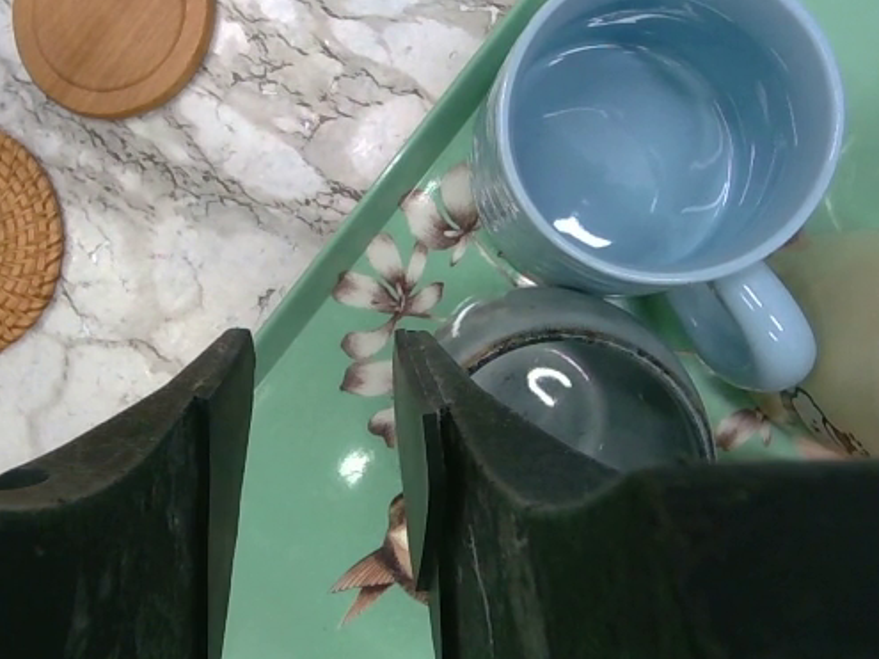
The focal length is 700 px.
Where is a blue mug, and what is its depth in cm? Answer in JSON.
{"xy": [657, 135], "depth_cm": 26.4}
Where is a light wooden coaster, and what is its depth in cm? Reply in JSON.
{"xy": [112, 7], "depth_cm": 29.8}
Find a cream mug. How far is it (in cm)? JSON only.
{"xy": [855, 283], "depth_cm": 19.3}
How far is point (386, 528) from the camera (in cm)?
28.1
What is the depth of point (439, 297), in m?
0.280
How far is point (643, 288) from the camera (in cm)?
19.9
